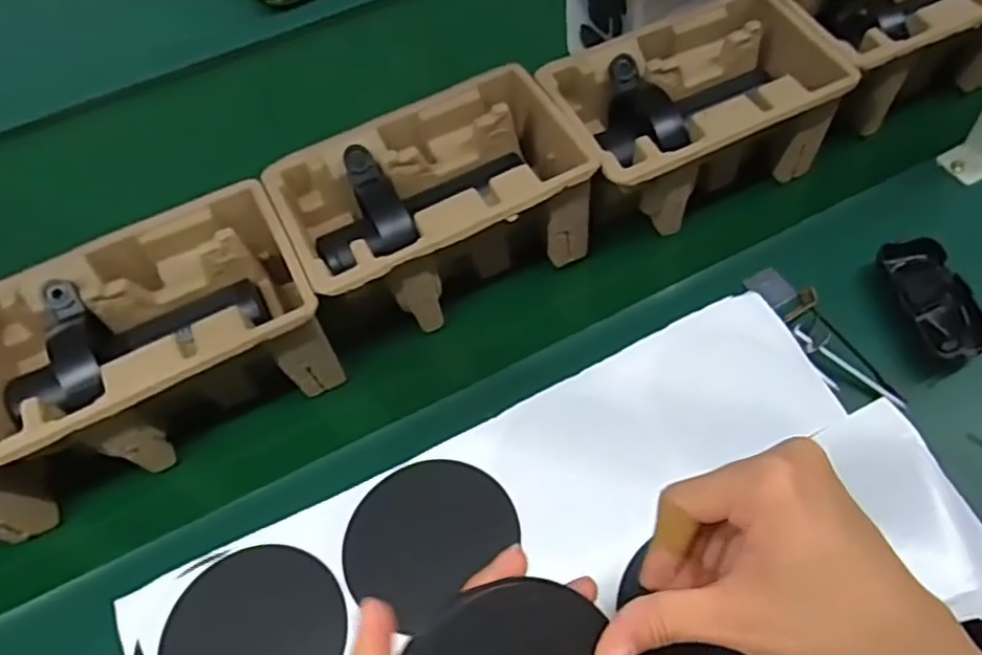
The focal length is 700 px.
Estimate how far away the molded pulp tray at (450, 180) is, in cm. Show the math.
Edge pixels: (303, 267), (586, 135)
Real size: about 25.3 cm
Apparent size = sqrt((586 - 303)^2 + (267 - 135)^2) = 312 px
Distance from the camera = focal length * real size / apparent size = 700 * 25.3 / 312 = 56.8 cm
